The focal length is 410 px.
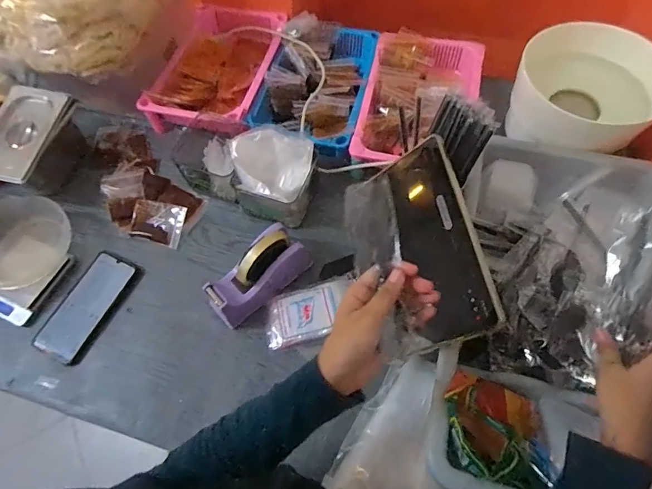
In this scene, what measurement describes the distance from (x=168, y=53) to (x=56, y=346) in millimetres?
583

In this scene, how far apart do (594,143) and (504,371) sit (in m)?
0.402

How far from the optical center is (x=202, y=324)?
63.0 cm

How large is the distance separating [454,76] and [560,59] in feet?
0.569

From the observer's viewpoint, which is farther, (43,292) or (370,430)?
(43,292)

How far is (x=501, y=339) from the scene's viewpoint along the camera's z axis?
49.7 cm

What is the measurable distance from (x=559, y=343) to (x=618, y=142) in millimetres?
366

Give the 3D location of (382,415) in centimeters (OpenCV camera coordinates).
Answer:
(7.3, 22.2, 53.0)

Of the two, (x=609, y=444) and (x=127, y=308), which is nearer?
(x=609, y=444)

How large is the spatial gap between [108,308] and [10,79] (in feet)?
1.580

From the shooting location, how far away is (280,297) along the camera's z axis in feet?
2.020

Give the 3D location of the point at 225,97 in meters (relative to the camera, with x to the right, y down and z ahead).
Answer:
(-0.190, -0.280, 0.775)

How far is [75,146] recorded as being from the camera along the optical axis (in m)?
0.751

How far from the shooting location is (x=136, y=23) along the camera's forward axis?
67.3 centimetres

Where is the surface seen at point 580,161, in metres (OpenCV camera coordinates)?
(0.401, -0.130, 0.643)

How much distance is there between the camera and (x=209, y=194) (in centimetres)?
71.6

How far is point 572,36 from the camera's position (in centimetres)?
64.6

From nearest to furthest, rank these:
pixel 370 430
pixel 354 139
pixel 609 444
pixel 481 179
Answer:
pixel 609 444
pixel 370 430
pixel 481 179
pixel 354 139

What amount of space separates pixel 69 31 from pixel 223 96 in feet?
0.830

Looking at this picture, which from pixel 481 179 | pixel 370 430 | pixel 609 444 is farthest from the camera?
pixel 481 179

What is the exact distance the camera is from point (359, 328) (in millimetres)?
342

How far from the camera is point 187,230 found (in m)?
0.683

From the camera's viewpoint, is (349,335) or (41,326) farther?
(41,326)
